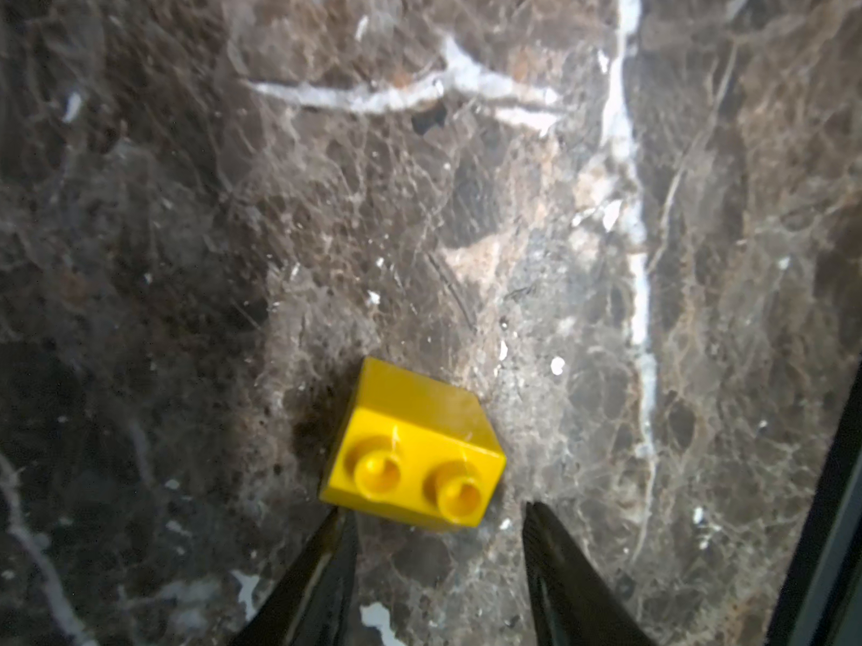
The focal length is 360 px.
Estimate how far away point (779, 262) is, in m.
0.10
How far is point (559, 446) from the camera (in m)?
0.11
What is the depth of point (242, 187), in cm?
8.3
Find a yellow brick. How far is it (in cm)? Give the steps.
Position in the image: (416, 461)
Edge pixels: (342, 427), (497, 481)
Apparent size = sqrt((497 - 342)**2 + (481 - 427)**2) = 164 px
Physical size ~ 3.3 cm
Depth = focal length * physical size / apparent size = 360 * 3.3 / 164 = 7.2 cm
